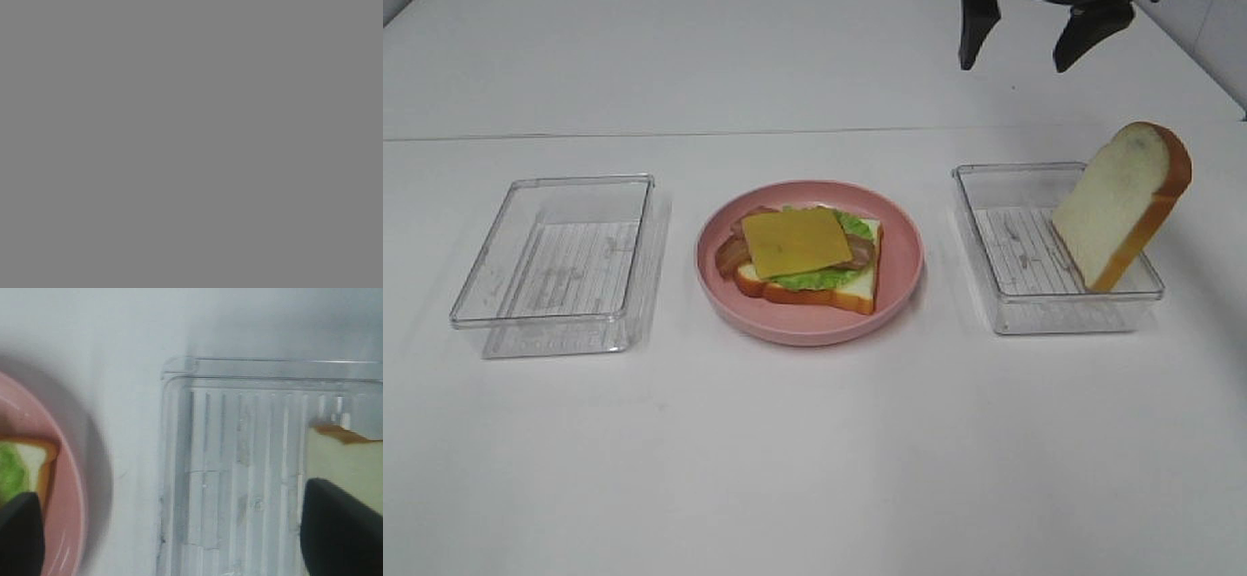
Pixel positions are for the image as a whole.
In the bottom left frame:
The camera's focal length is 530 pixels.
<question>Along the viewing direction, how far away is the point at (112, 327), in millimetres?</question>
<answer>In this image, the depth of the point at (112, 327) is roughly 354 millimetres.</answer>
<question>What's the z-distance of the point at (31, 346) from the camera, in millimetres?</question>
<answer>Looking through the camera, the point at (31, 346) is about 364 millimetres away.</answer>
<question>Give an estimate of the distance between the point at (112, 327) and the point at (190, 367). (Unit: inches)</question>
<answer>The estimated distance from the point at (190, 367) to the point at (112, 327) is 2.5 inches.</answer>
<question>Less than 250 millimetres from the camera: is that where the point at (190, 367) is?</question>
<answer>Nope</answer>
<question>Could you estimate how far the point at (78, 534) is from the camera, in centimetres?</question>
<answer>The distance between the lens and the point at (78, 534) is 9.7 centimetres.</answer>
